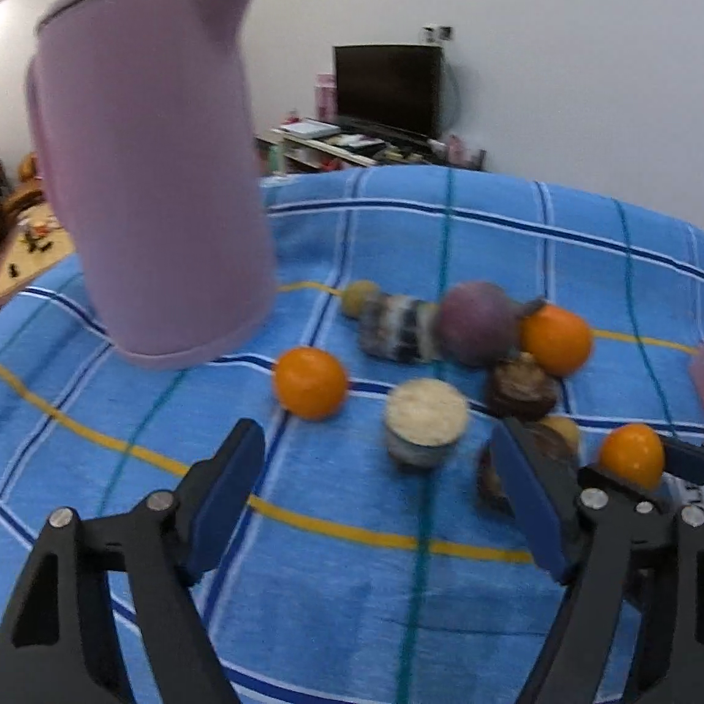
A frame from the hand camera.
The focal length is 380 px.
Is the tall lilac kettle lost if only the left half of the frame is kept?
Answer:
no
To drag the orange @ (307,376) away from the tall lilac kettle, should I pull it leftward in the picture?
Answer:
no
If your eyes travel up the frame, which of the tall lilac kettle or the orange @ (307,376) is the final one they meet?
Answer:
the tall lilac kettle
